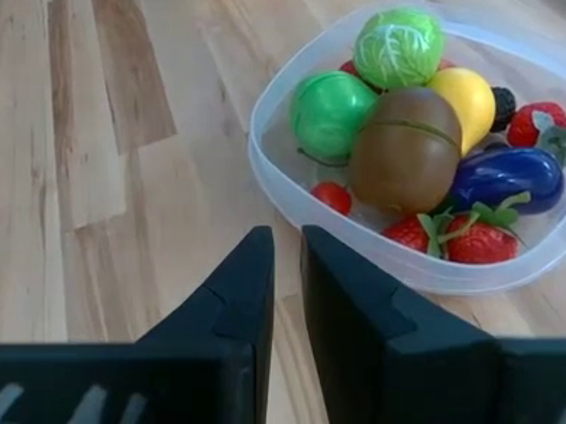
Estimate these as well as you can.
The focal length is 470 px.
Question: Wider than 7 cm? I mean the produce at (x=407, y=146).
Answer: No

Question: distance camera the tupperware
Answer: 28.9 cm

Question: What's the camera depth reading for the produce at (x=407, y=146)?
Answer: 21.5 cm

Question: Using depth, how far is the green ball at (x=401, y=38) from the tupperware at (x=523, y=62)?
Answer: 9.6 cm

